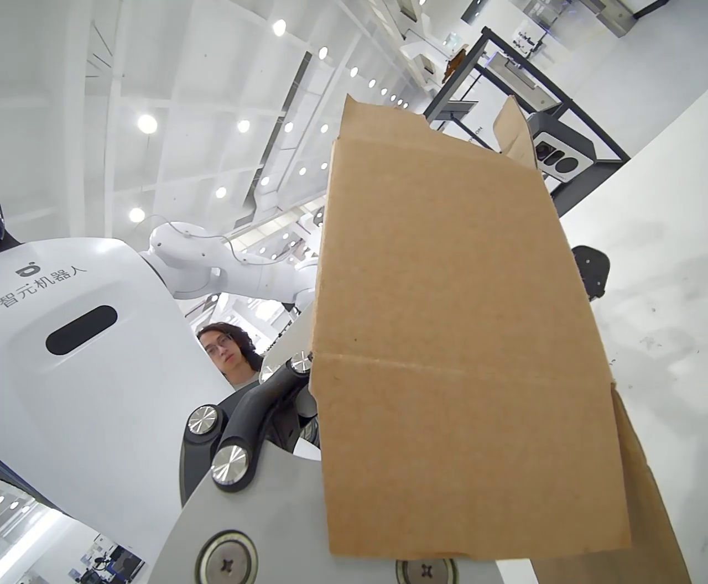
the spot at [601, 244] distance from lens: 13.1 inches
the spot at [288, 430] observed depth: 3.0 inches
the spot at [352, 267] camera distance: 2.6 inches
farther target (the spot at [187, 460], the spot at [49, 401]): the spot at [49, 401]
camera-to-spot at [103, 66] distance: 74.8 inches
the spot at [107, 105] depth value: 82.2 inches
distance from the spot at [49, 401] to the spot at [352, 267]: 12.8 inches
